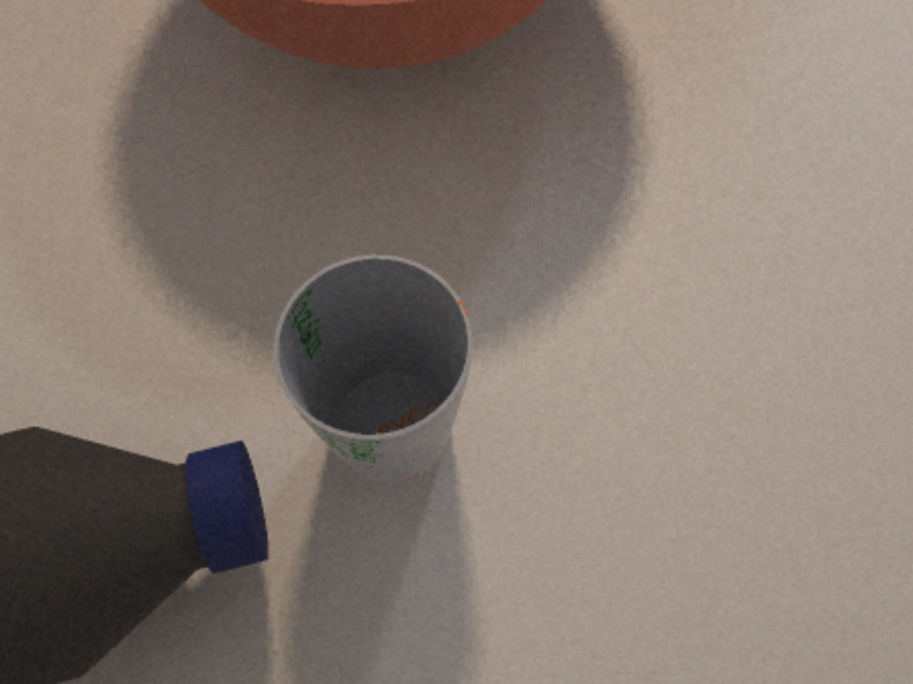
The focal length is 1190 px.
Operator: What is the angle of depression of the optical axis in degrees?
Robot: Approximately 68°.
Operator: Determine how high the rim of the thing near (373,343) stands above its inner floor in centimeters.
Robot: Approximately 5.9 centimetres.
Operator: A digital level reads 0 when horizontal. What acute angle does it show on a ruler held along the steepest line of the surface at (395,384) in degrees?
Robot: Approximately 1°.
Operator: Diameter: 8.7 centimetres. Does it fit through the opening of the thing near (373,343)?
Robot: No.
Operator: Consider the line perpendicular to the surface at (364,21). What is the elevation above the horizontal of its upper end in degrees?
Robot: Approximately 4°.
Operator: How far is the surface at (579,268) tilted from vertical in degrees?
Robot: Approximately 90°.
